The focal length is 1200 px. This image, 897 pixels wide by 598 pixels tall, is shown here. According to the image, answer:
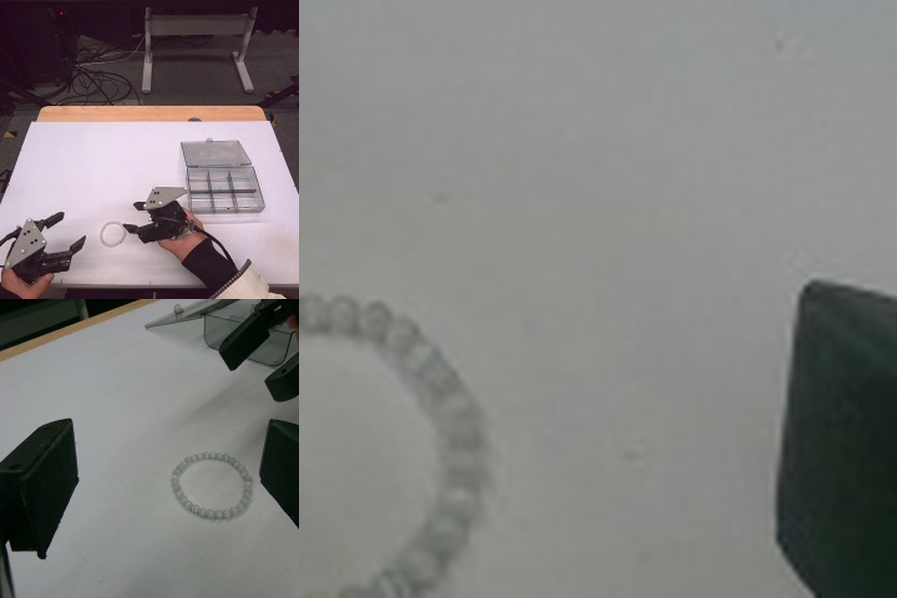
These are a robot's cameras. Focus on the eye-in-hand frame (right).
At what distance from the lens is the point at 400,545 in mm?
175

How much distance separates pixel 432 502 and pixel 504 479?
1.2 centimetres

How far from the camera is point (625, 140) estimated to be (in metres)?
0.235

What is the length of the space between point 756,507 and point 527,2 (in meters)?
0.127

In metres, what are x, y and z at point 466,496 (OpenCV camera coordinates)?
(-0.020, 0.030, 0.181)

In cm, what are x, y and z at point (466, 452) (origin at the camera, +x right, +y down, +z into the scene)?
(-2.1, 2.4, 18.7)

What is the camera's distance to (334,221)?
0.706 feet

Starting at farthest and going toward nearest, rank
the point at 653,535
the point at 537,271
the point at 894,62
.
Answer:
the point at 894,62
the point at 537,271
the point at 653,535

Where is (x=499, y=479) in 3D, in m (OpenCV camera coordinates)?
(-0.016, 0.028, 0.184)

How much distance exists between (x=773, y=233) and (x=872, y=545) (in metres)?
0.137

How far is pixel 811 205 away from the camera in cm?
22.8

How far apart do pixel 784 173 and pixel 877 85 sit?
0.033 meters

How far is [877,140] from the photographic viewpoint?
0.240m

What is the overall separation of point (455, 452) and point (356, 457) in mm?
15

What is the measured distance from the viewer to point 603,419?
19.4 cm

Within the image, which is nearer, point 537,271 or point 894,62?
point 537,271

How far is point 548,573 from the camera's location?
17.5 centimetres

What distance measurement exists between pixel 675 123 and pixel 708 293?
43mm

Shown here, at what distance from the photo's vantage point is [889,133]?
9.50 inches

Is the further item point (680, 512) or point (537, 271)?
point (537, 271)

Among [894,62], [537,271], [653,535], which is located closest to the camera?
[653,535]

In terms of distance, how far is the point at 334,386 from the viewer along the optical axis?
0.192 metres
